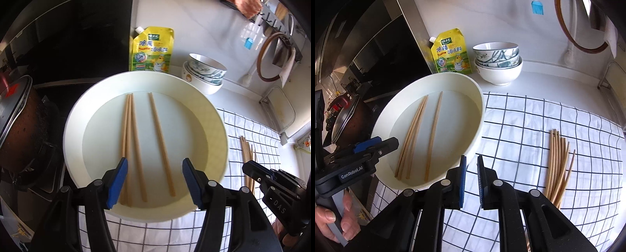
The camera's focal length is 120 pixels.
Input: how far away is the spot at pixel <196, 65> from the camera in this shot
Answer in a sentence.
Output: The estimated depth of the spot at pixel <196, 65> from the camera is 10.4 inches.
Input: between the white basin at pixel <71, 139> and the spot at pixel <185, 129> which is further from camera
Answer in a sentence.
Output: From the camera's viewpoint, the farther of the white basin at pixel <71, 139> and the spot at pixel <185, 129> is the spot at pixel <185, 129>.
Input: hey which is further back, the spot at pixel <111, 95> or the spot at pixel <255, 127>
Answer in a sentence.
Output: Ranking the spot at pixel <111, 95> and the spot at pixel <255, 127> by depth, the farther comes out as the spot at pixel <255, 127>.
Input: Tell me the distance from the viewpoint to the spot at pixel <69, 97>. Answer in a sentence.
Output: In this image, the depth of the spot at pixel <69, 97> is roughly 11.3 inches.
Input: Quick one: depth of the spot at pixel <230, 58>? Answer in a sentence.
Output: From the look of it, the spot at pixel <230, 58> is 12.6 inches from the camera.
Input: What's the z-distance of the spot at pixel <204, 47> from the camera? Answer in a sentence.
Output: The camera's distance to the spot at pixel <204, 47> comes out to 12.0 inches.
